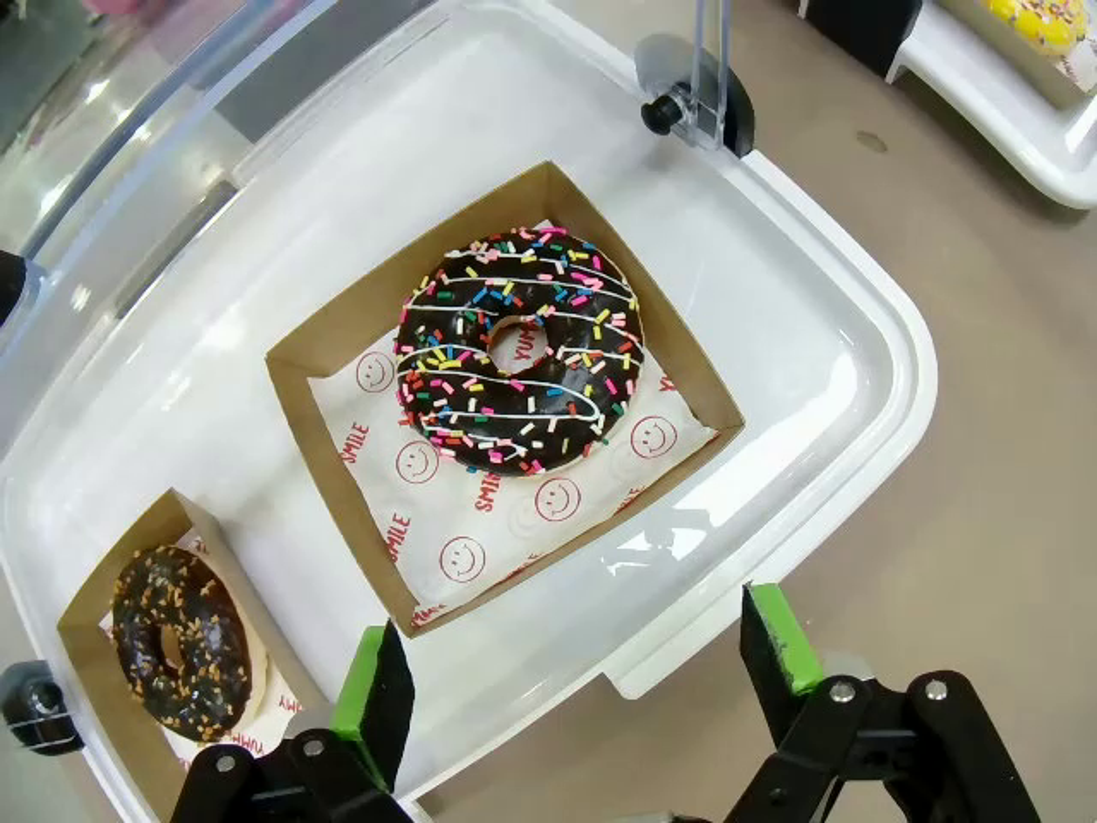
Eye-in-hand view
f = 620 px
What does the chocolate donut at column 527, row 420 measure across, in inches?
About 3.5 inches across.

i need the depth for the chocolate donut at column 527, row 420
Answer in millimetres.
Depth: 209 millimetres.

